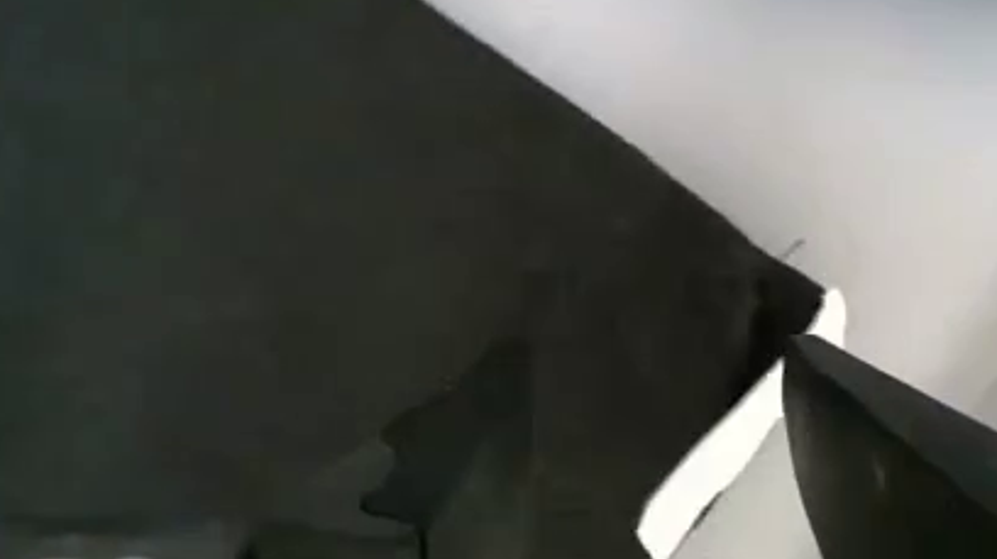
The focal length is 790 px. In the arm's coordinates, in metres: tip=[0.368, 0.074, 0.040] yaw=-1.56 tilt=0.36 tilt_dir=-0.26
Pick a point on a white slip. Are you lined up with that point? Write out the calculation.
White slip: pixel (726, 452)
Spot straight below the gripper: (635, 340)
Error right in the picture ≈ 0.014 m
Error up in the picture ≈ -0.017 m
Picture right, in the arm's axes = (cos(yaw), sin(yaw)) = (cos(-1.56), sin(-1.56)) = (0.011, -1.000)
Picture up, in the arm's axes = (-sin(yaw), cos(yaw)) = (1.000, 0.011)
Move = error right * picture right + error up * picture up = 0.014 * (0.011, -1.000) + (-0.017) * (1.000, 0.011) = (-0.017, -0.014) m
Goal = tip + move = (0.368, 0.074) + (-0.017, -0.014) = (0.351, 0.060) m
Distance to move = sqrt((-0.017)^2 + (-0.014)^2) = 0.022 m
Lined up (within 0.02 m)? 0.022 >= 0.02, so no
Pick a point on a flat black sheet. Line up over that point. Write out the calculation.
Flat black sheet: pixel (177, 206)
Spot straight below the gripper: (635, 340)
Error right in the picture ≈ -0.082 m
Error up in the picture ≈ 0.024 m
Picture right, in the arm's axes = (cos(yaw), sin(yaw)) = (cos(-1.56), sin(-1.56)) = (0.011, -1.000)
Picture up, in the arm's axes = (-sin(yaw), cos(yaw)) = (1.000, 0.011)
Move = error right * picture right + error up * picture up = -0.082 * (0.011, -1.000) + 0.024 * (1.000, 0.011) = (0.023, 0.082) m
Goal = tip + move = (0.368, 0.074) + (0.023, 0.082) = (0.391, 0.156) m
Distance to move = sqrt(0.023^2 + 0.082^2) = 0.085 m
Lined up before the move (within 0.02 m)? 0.085 >= 0.02, so no
